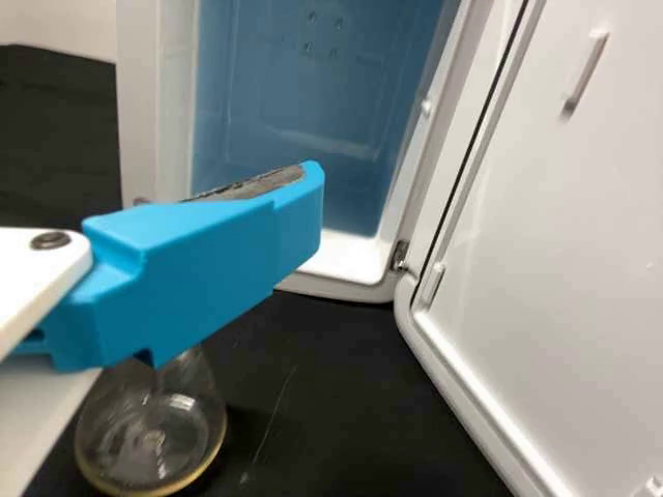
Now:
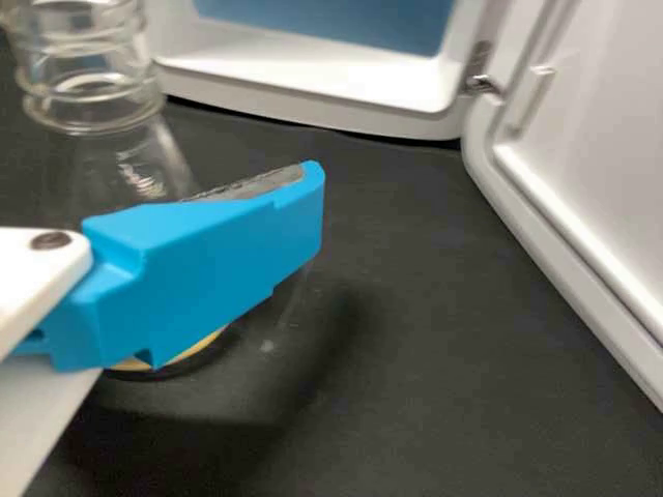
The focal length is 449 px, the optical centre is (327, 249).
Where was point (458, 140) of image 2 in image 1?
[391, 303]
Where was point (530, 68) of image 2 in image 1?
[433, 265]
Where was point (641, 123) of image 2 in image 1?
[500, 312]
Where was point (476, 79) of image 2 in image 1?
[398, 266]
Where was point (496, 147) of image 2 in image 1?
[416, 314]
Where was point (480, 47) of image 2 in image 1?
[400, 243]
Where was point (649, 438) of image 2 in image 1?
out of view
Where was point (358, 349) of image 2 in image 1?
[313, 480]
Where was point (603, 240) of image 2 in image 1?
[488, 390]
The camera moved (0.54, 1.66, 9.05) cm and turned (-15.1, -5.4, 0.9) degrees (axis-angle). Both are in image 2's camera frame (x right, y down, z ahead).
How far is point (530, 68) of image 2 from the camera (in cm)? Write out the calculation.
Same point in image 1: (433, 265)
Lens distortion: small
Without the rotation = (433, 265) rotated by (15.1, 5.4, -0.9) degrees = (482, 141)
Disparity in y = 141 - 68 = 73 px
Pixels from centre = 141 - 249 = -108 px
Depth = (focal length · move down - pixels from centre · move ahead) / disparity = (449 · 1.66 - (-108) · 9.05) / 73 = (745.34 - (-977.4)) / 73 = 1722.74 / 73 = 23.6 cm
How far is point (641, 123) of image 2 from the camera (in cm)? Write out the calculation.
Same point in image 1: (500, 312)
Lens distortion: small
Without the rotation = (500, 312) rotated by (15.1, 5.4, -0.9) degrees = (551, 190)
Disparity in x = 551 - 641 = -90 px
Pixels from centre = 551 - 327 = 224 px
Depth = (focal length · move right - pixels from centre · move ahead) / disparity = (449 · 0.54 - 224 · 9.05) / (-90) = (242.46 - 2027.2) / (-90) = -1784.74 / (-90) = 19.8 cm
